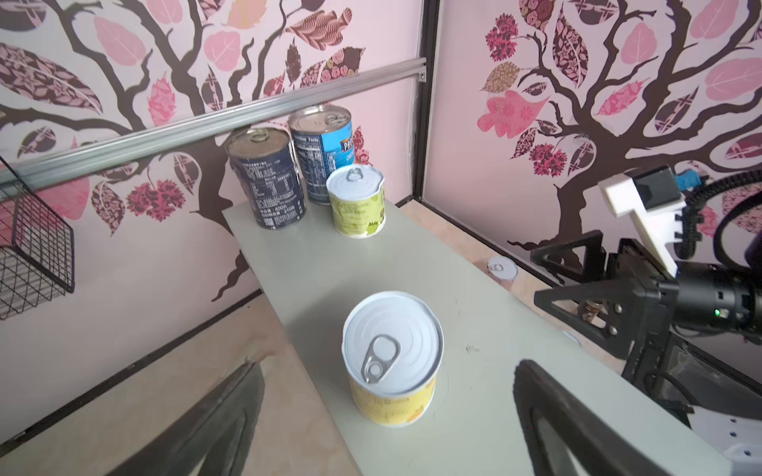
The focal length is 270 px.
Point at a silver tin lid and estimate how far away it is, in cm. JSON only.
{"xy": [324, 118], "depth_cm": 37.0}
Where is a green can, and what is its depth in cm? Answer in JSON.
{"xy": [355, 182], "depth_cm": 34.2}
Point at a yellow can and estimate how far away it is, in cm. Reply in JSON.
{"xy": [393, 344], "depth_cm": 19.2}
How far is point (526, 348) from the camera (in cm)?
24.8
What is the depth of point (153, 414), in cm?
52.0
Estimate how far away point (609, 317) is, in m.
0.238
